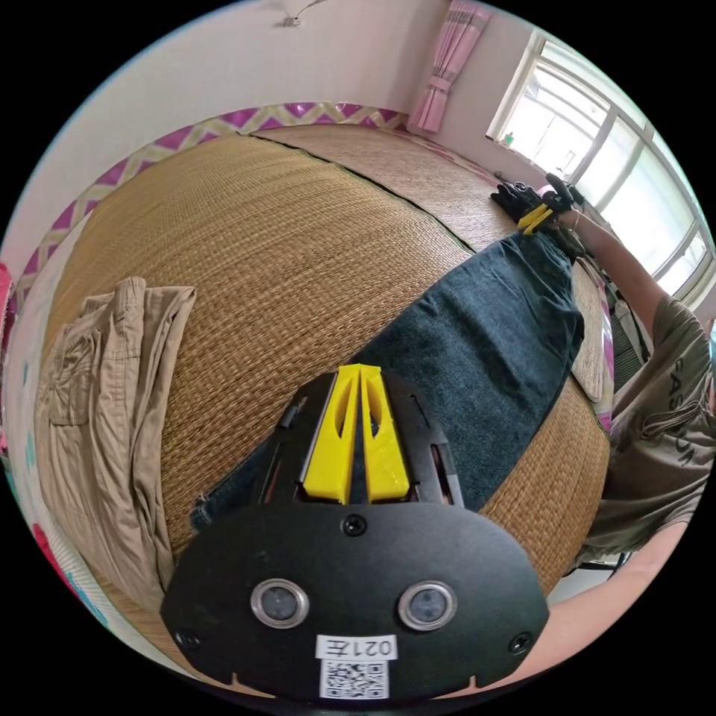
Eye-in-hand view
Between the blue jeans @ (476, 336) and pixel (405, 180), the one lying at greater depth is pixel (405, 180).
